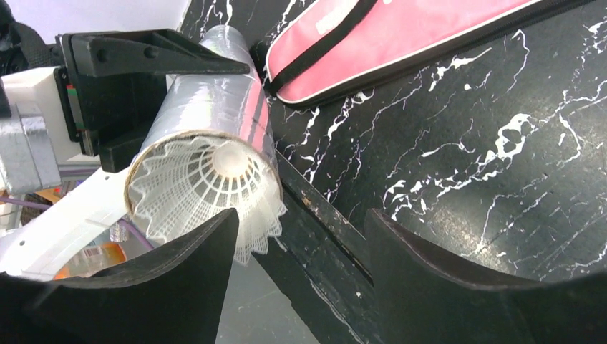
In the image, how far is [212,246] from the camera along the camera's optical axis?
0.109 metres

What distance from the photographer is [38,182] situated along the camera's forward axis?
16.5cm

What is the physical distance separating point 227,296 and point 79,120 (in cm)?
39.6

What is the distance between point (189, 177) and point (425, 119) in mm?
259

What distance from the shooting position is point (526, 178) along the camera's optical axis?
0.907ft

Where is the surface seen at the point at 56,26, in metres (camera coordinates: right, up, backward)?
(-0.402, 0.241, -0.498)

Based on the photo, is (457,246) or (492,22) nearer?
(492,22)

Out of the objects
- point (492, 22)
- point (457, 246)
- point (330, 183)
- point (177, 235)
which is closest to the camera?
point (177, 235)

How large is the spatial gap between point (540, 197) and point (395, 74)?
18.2 centimetres

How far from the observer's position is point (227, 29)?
1.385 ft

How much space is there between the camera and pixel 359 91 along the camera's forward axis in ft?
1.191

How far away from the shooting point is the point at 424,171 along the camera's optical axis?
1.077 feet

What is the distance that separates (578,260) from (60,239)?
1.756 ft

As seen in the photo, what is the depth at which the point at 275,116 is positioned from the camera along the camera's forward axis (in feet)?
1.451

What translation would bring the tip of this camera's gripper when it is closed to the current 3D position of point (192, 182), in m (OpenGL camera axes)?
(-0.054, 0.016, -0.007)

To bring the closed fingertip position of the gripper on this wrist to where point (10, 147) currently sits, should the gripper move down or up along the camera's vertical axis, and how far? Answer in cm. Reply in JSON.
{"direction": "up", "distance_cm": 3.4}

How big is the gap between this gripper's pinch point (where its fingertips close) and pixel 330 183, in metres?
0.249

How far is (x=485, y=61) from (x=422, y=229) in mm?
177

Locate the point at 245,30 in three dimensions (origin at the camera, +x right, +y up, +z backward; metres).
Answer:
(-0.089, 0.221, -0.471)

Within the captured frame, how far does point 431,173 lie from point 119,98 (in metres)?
0.291

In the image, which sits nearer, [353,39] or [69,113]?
[69,113]

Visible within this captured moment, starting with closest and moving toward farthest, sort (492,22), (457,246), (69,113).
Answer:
(69,113)
(492,22)
(457,246)

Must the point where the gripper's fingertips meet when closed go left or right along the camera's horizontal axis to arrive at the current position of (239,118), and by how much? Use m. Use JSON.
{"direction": "left", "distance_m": 0.029}

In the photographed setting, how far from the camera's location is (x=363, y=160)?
1.205 feet

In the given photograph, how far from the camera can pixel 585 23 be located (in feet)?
0.822

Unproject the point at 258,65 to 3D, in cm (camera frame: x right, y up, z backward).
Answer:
(-6.8, 16.2, -45.7)

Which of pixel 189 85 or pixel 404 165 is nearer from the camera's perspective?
pixel 189 85
